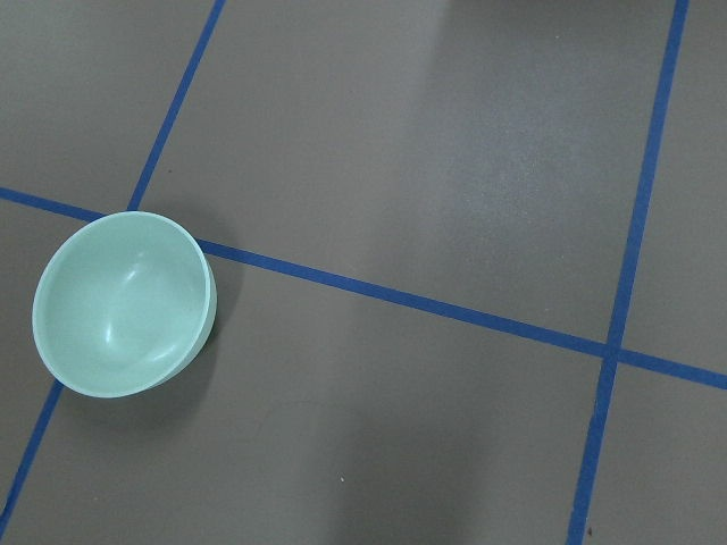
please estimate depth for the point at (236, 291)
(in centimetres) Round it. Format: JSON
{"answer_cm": 43}

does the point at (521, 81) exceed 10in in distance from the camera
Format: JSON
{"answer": true}

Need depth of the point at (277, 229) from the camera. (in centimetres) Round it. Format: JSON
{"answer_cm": 44}

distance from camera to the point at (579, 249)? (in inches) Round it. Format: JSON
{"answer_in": 16}

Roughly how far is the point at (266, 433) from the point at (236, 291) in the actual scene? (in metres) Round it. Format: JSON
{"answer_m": 0.11}

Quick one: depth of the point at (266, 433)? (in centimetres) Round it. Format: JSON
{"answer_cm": 39}

